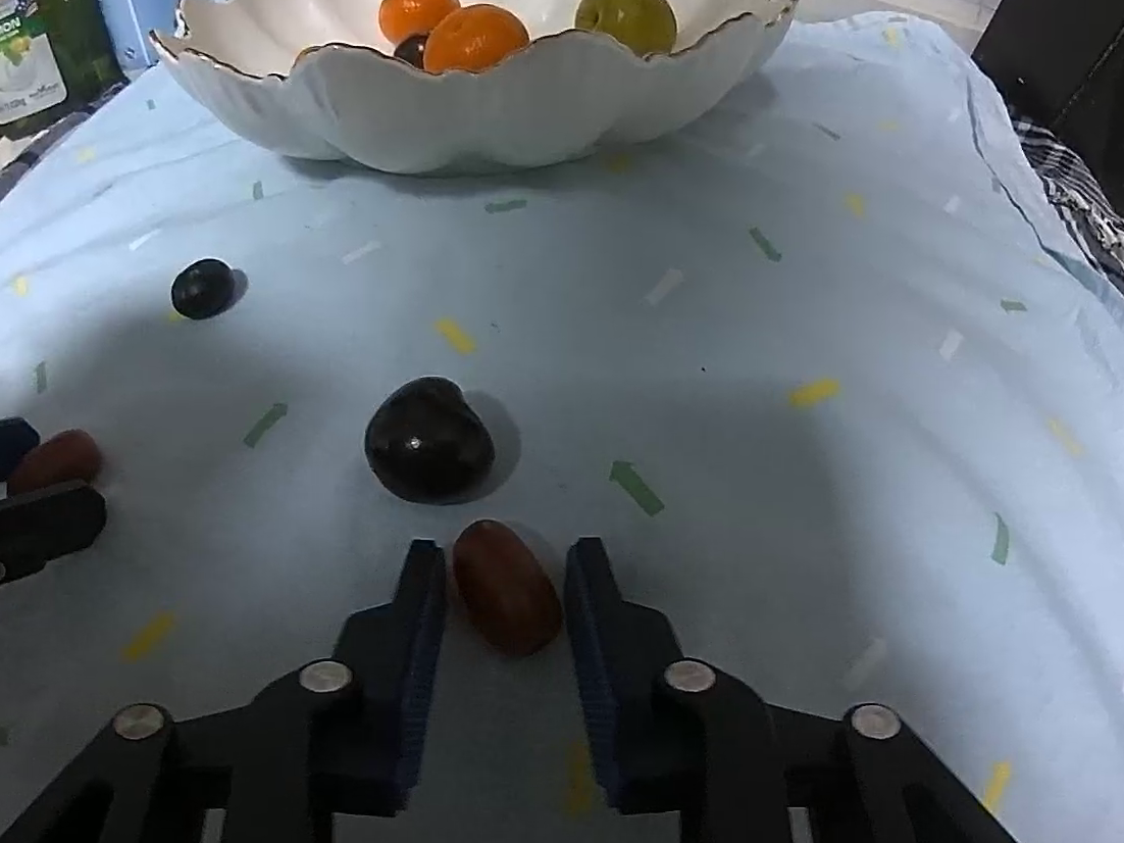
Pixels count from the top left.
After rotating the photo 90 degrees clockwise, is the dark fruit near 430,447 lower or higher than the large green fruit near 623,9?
higher
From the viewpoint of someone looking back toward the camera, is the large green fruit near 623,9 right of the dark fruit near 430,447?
no
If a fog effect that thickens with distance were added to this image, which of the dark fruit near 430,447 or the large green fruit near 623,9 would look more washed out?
the large green fruit
